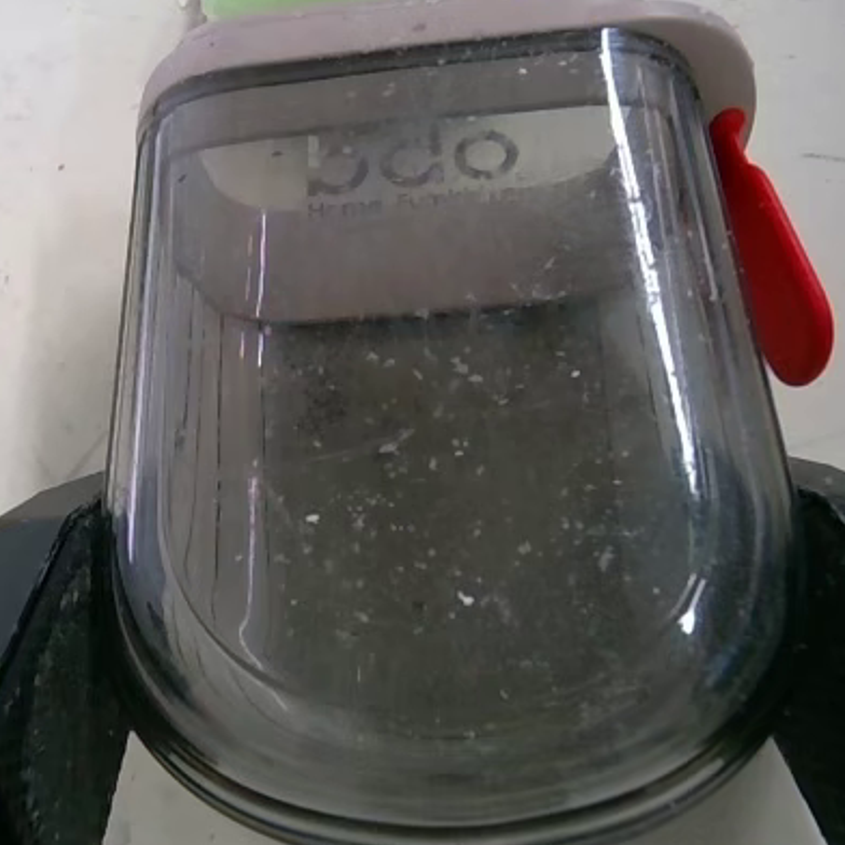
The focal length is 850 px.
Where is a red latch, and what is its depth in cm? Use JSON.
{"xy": [785, 296], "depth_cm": 9.9}
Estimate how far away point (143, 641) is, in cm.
7.8
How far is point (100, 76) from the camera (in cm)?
16.1
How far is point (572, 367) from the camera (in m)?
0.082
